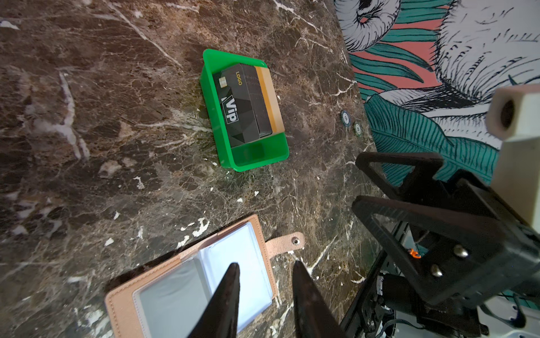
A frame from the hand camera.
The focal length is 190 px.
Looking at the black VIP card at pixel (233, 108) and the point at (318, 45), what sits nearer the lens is the black VIP card at pixel (233, 108).
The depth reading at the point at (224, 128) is 0.203 meters.
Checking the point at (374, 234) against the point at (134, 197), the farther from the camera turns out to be the point at (134, 197).
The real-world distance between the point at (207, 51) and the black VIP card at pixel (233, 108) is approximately 0.062 meters.
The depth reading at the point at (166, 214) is 0.191 meters.
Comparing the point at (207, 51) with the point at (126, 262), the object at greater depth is the point at (207, 51).
